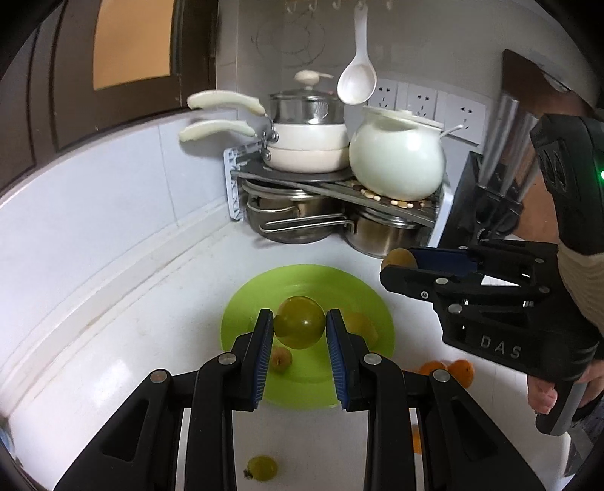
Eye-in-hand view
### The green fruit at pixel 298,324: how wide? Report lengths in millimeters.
27 millimeters

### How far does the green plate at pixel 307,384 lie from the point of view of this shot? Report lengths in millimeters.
224 millimeters

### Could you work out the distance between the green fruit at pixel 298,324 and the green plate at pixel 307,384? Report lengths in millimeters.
149 millimeters

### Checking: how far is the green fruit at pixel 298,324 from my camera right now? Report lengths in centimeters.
11.6 centimeters

